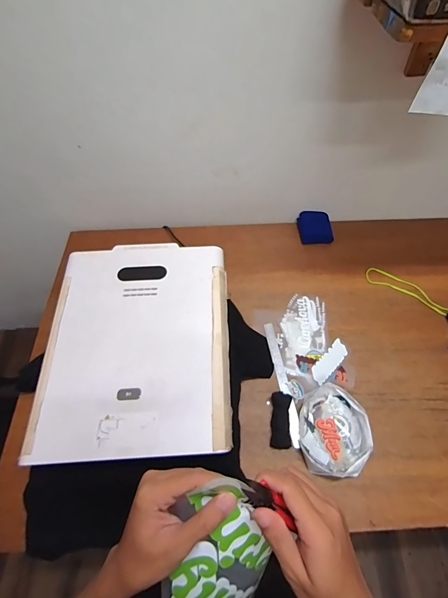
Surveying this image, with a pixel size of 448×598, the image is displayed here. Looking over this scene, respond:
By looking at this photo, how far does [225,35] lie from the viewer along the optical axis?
0.732 metres

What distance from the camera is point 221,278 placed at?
81.6cm

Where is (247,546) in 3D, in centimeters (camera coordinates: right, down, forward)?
(2.1, 21.8, 27.6)

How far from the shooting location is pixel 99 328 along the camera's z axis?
2.411 ft

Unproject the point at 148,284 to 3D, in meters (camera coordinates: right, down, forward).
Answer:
(-0.187, -0.037, 0.804)

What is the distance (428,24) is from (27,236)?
5.261ft

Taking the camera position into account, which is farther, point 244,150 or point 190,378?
point 244,150

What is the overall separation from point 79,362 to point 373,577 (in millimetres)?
1431

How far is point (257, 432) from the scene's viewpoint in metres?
0.775

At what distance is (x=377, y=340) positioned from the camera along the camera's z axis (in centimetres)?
89.3

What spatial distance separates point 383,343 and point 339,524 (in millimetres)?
727

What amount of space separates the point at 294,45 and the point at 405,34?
411 millimetres

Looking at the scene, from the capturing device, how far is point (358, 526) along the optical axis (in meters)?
0.673

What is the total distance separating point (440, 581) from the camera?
1194 mm

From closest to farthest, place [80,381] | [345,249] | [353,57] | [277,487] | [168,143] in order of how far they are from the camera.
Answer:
1. [277,487]
2. [80,381]
3. [353,57]
4. [168,143]
5. [345,249]

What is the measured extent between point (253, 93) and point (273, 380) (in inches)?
29.90

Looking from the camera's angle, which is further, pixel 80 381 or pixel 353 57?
pixel 353 57

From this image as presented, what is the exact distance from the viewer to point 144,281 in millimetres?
809

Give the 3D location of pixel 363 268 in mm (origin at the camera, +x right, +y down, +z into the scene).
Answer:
(456, -97, 1013)

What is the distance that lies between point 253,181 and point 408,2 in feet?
2.088

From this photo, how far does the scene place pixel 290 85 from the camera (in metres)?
0.822

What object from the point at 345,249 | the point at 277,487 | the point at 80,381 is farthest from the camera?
the point at 345,249

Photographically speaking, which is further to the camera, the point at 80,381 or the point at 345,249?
the point at 345,249
